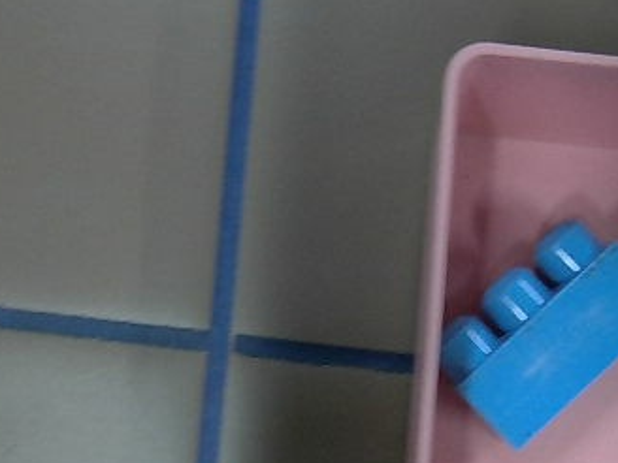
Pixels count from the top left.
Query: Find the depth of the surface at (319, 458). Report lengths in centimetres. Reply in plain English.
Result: Around 38.2cm.
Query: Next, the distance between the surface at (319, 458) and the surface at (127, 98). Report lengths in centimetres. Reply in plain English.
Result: ~18.2cm
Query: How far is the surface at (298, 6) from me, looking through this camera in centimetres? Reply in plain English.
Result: About 40.2cm from the camera.
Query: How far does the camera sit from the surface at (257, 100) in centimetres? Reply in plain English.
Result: Maybe 39.8cm.
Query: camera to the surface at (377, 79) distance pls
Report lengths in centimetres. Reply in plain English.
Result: The surface at (377, 79) sits about 39.8cm away.
